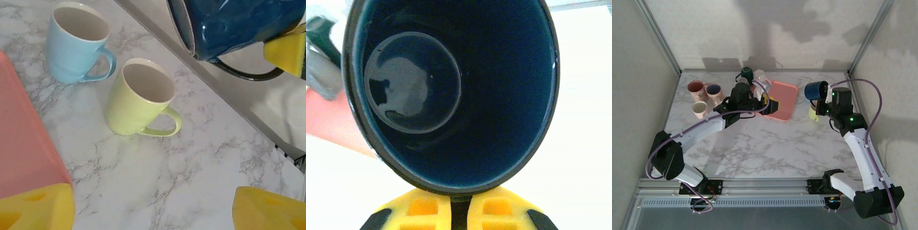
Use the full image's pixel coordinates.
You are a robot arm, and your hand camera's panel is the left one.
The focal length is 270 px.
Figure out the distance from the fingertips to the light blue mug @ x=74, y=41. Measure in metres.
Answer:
0.304
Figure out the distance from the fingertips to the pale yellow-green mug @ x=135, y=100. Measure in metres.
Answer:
0.257
